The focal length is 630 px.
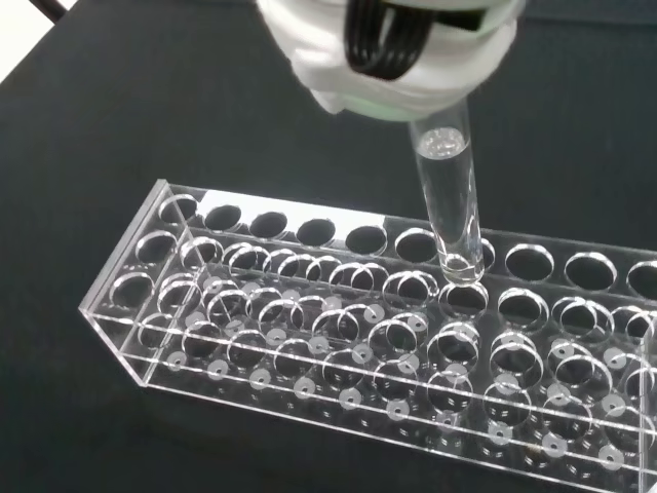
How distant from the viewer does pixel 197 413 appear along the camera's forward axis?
0.31 metres

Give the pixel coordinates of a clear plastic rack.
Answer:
(340, 340)

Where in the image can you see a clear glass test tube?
(450, 200)

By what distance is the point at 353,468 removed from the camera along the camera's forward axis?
288mm

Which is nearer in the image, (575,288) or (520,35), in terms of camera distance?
(575,288)

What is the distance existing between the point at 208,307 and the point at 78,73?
0.978ft

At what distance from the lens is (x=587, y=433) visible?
282 mm

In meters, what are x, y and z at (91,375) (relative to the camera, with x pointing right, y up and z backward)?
(-0.126, -0.067, -0.332)

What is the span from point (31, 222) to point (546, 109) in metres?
0.34

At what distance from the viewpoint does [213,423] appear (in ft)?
1.01

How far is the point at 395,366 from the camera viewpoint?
273mm

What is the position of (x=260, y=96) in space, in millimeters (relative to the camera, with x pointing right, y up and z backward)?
(-52, 110, -457)

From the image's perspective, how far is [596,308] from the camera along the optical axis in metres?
0.26

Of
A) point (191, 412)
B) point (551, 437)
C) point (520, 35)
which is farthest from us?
point (520, 35)

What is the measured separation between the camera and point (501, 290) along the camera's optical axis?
0.26 meters

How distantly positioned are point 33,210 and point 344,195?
0.668ft

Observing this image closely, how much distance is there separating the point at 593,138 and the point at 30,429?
360 mm

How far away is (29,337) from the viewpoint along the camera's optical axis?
351mm

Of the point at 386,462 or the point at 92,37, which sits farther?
the point at 92,37
